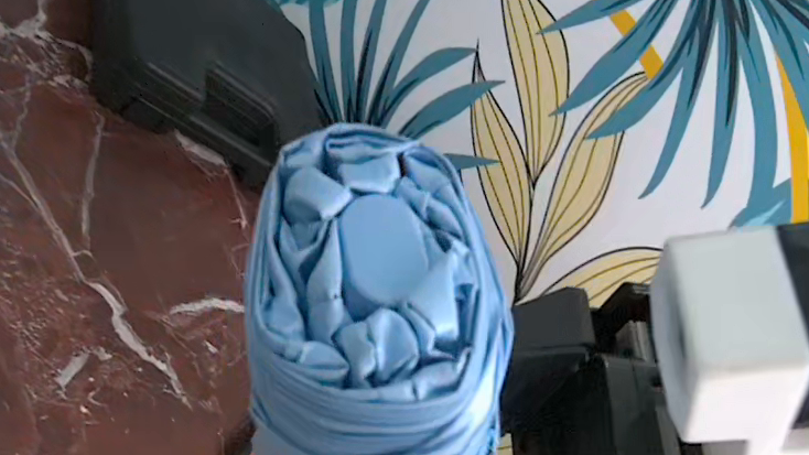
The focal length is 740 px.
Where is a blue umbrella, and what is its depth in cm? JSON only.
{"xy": [377, 301], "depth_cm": 13.0}
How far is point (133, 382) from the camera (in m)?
0.536
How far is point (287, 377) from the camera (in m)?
0.134
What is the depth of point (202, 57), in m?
0.631
